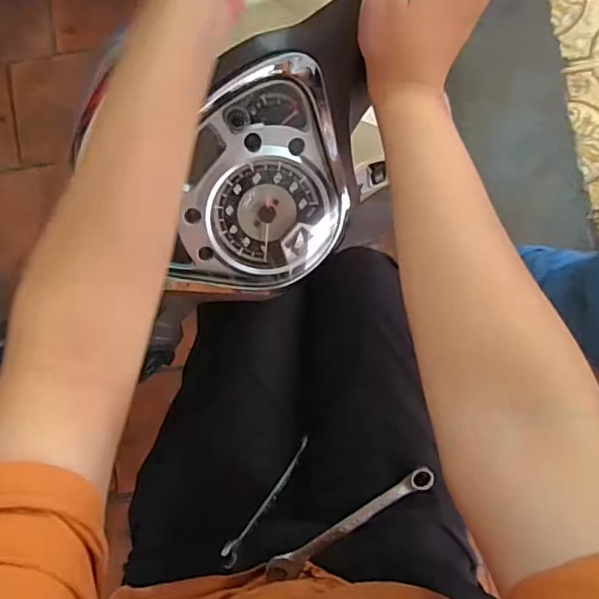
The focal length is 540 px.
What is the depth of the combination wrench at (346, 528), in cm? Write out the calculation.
Opposite edges: (267, 579), (434, 475)
Physical size across the line of sight ≈ 18.3 cm
Apparent size = √((434 − 267)² + (579 − 475)²) = 197 px
Depth = focal length × physical size / apparent size = 540 × 18.3 / 197 = 50.2 cm
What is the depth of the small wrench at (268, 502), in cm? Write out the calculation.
Opposite edges: (306, 436), (222, 565)
Physical size across the line of sight ≈ 15.1 cm
Apparent size = √((306 − 222)² + (565 − 436)²) = 154 px
Depth = focal length × physical size / apparent size = 540 × 15.1 / 154 = 52.9 cm
